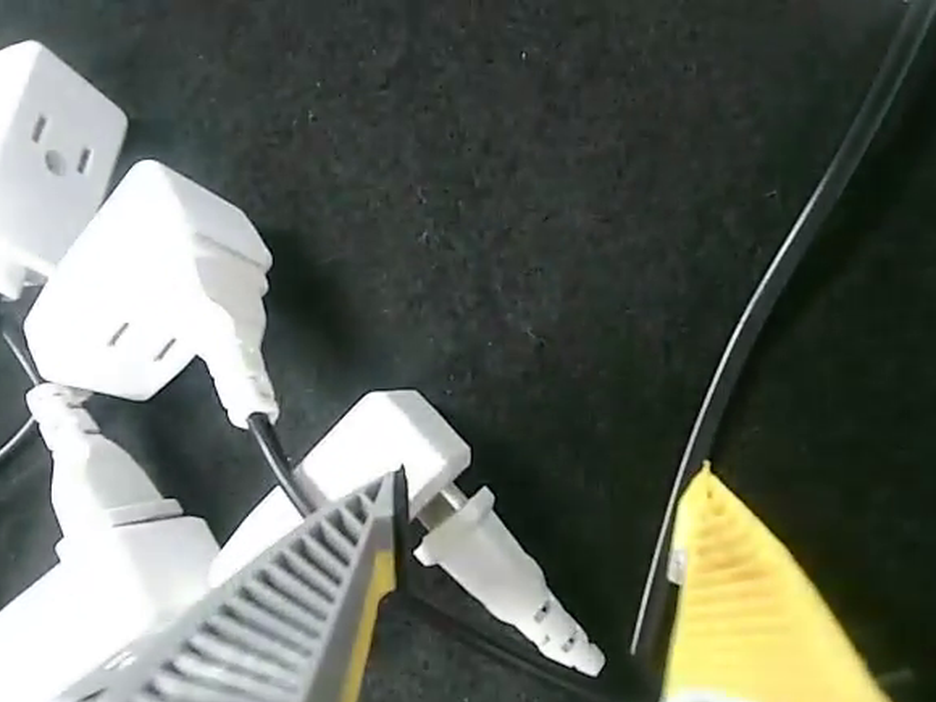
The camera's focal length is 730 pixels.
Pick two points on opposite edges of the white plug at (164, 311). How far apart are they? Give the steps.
Physical span ≈ 4.9 cm
Opposite edges: (143, 398), (195, 185)
Span in the image = √((195 - 143)² + (398 - 185)²) = 219 px
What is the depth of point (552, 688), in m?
0.142
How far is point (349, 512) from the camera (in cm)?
11.3
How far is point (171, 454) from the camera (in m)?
0.168
